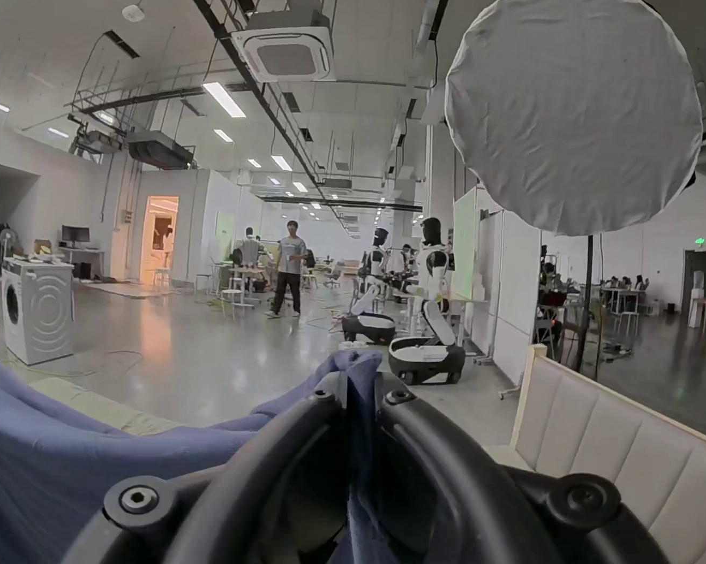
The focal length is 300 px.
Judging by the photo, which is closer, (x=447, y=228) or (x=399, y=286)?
(x=399, y=286)

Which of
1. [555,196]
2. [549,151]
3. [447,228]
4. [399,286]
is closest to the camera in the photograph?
[549,151]

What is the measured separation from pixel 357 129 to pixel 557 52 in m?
7.966

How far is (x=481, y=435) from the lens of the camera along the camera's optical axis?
175.7 centimetres

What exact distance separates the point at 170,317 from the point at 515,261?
4.813 m

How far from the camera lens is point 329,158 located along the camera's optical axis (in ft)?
26.130

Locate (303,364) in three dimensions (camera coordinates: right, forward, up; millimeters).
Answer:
(-536, 3216, -898)

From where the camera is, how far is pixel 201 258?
6633 mm

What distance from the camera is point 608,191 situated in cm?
68.4

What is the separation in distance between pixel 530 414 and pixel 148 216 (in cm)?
834.5

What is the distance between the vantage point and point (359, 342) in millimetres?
3565

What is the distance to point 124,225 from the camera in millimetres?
6149

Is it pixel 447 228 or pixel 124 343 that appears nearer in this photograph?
pixel 124 343

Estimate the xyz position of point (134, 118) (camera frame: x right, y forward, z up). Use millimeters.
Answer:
(-5579, 5584, 3916)

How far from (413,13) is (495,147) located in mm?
4832

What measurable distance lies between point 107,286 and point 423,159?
8.178 metres

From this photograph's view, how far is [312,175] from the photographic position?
7.480 m

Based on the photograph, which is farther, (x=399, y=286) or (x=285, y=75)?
(x=285, y=75)

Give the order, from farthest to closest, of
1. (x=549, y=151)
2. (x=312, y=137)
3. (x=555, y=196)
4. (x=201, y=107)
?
(x=312, y=137), (x=201, y=107), (x=555, y=196), (x=549, y=151)

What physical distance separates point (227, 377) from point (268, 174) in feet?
20.282

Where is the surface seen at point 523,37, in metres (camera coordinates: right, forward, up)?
(0.461, 0.544, 0.643)

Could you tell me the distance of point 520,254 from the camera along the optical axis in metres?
2.603

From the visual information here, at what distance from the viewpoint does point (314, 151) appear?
313.75 inches
